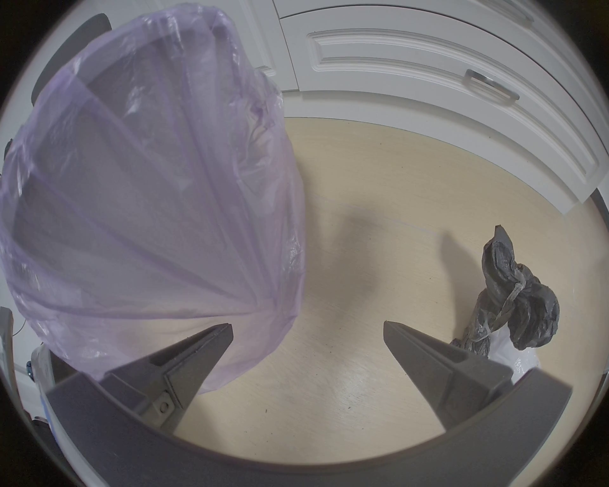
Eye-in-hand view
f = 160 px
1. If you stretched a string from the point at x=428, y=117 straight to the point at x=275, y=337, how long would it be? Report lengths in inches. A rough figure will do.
Around 19 inches.
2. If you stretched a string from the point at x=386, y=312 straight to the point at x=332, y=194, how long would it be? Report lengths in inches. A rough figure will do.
Around 8 inches.
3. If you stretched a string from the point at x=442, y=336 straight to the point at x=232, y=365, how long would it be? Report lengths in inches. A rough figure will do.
Around 11 inches.
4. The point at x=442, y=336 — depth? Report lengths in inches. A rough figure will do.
Around 6 inches.
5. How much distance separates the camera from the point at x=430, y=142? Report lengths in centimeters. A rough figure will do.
Around 27 centimeters.
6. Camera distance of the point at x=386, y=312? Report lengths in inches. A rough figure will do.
Around 7 inches.
